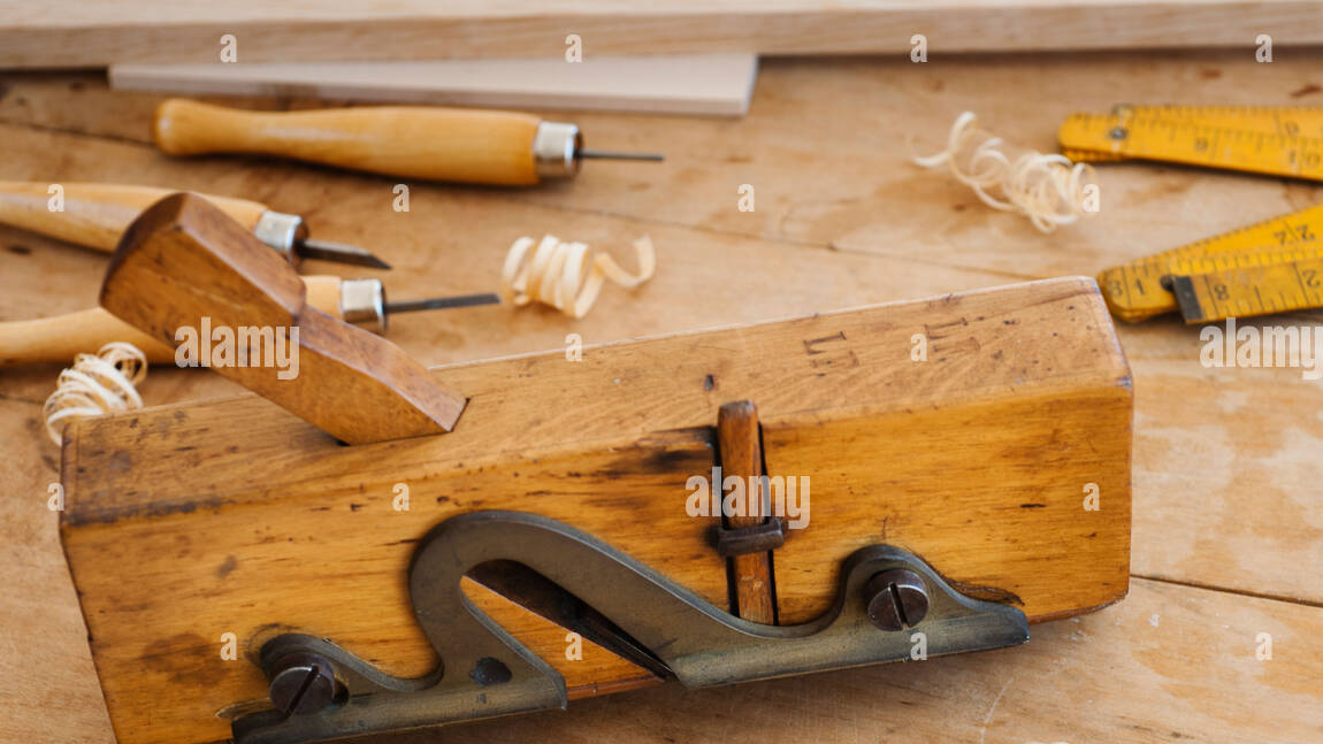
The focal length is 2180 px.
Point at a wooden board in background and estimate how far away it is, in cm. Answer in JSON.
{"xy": [478, 81], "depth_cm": 65.0}
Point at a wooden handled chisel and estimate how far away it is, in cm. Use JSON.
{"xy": [387, 139], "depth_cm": 62.3}
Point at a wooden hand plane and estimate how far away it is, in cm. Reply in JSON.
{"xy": [599, 520], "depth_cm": 48.3}
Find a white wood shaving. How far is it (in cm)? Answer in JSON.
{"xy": [1015, 175], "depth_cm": 62.0}
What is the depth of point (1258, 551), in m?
0.538
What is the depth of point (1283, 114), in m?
0.636
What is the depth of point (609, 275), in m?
0.606
